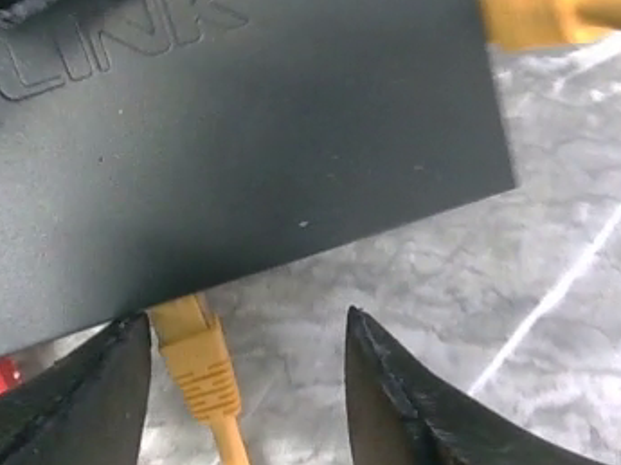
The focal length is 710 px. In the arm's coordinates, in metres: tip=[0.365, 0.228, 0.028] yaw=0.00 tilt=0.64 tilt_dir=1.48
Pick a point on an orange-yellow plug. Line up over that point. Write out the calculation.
Orange-yellow plug: pixel (193, 354)
Going straight down, the gripper lands at: (242, 306)
Error right in the picture ≈ -0.011 m
Error up in the picture ≈ -0.006 m
Picture right, in the arm's axes = (cos(yaw), sin(yaw)) = (cos(0.00), sin(0.00)) = (1.000, 0.000)
Picture up, in the arm's axes = (-sin(yaw), cos(yaw)) = (0.000, 1.000)
Move = error right * picture right + error up * picture up = -0.011 * (1.000, 0.000) + (-0.006) * (0.000, 1.000) = (-0.011, -0.006) m
Goal = tip + move = (0.365, 0.228) + (-0.011, -0.006) = (0.354, 0.222) m
Distance to move = sqrt((-0.011)^2 + (-0.006)^2) = 0.013 m
Already lined up (within 0.02 m)? 0.013 < 0.02, so yes
